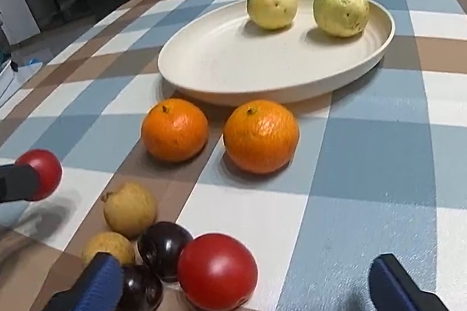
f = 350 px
Question: If you cut the photo vertically between the large yellow fruit at (339,7) and the red fruit at (217,271), would the red fruit at (217,271) be on the left-hand piece?
Answer: yes

Question: If the large yellow fruit at (339,7) is pushed straight away from the red fruit at (217,271), which way does the large yellow fruit at (339,7) slide in the image, right or left?
Answer: right

Question: If this scene were split into depth-ordered layers for compositing, would the layer for the large yellow fruit at (339,7) sit above the layer for the red fruit at (217,271)?
Answer: no

